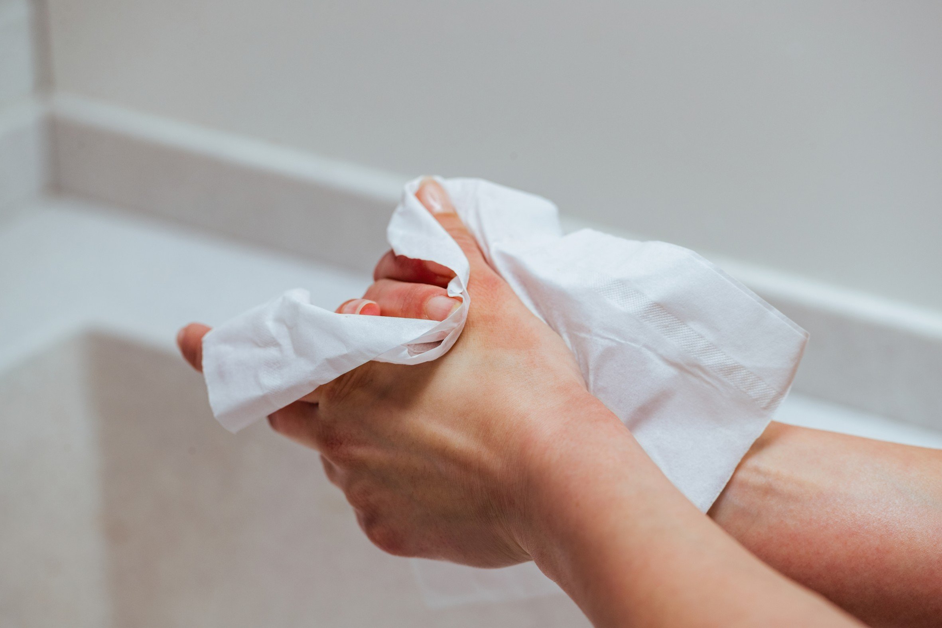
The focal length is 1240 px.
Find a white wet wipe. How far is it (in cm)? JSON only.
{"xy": [598, 311], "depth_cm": 46.2}
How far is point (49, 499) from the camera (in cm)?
63.8
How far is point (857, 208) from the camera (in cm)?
56.9
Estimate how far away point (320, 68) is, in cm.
63.4
